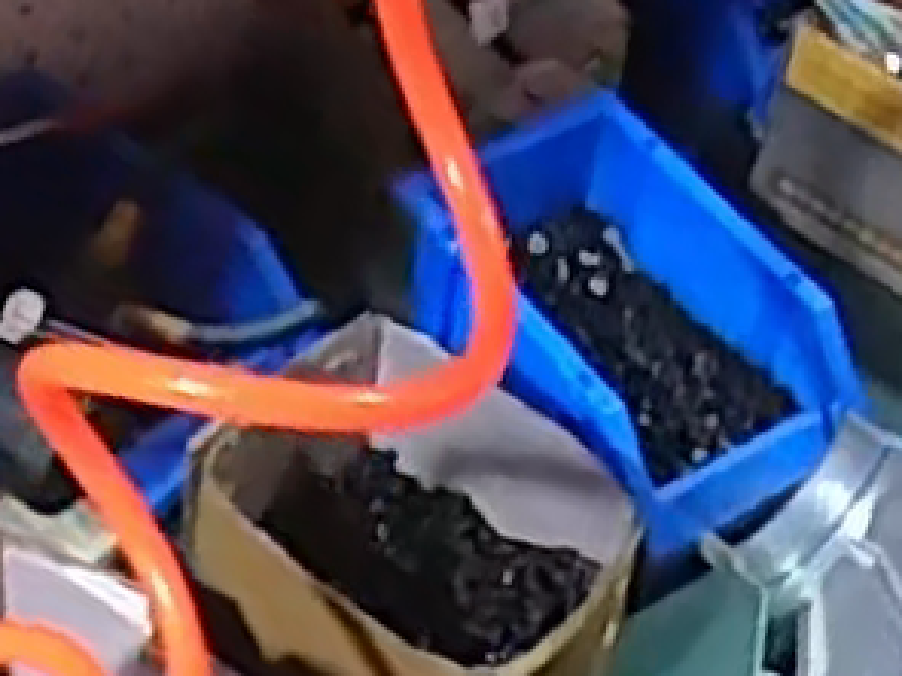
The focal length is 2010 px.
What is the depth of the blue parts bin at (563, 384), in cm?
80.9
